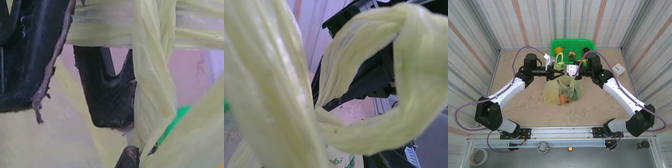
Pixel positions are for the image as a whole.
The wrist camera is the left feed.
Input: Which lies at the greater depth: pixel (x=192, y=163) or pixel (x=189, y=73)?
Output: pixel (x=189, y=73)
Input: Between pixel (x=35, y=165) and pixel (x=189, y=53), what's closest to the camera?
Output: pixel (x=35, y=165)
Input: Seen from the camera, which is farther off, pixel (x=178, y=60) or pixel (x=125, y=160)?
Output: pixel (x=178, y=60)
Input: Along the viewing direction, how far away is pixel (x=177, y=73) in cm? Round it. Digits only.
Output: 58
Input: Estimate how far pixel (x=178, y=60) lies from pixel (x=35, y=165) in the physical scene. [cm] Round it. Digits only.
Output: 34
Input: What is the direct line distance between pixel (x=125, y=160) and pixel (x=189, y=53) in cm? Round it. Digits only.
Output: 56
